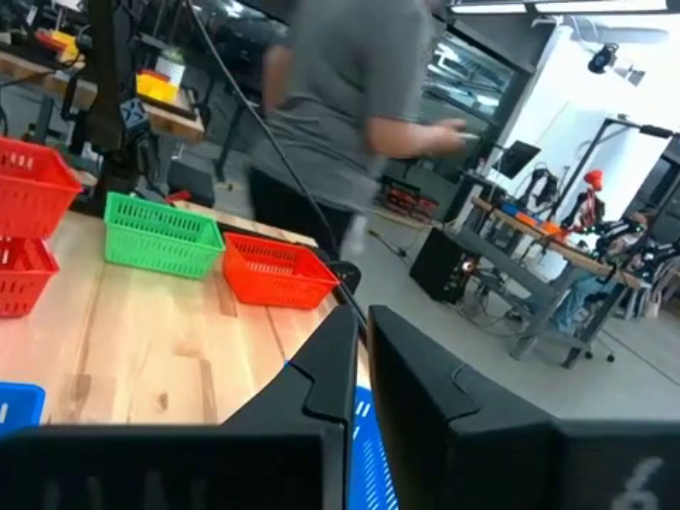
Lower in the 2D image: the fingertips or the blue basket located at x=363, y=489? The blue basket located at x=363, y=489
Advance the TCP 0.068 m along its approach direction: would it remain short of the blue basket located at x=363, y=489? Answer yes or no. Yes
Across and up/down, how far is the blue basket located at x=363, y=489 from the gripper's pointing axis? Right: 0.018 m and down: 0.220 m
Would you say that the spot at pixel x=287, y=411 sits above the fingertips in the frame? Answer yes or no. No
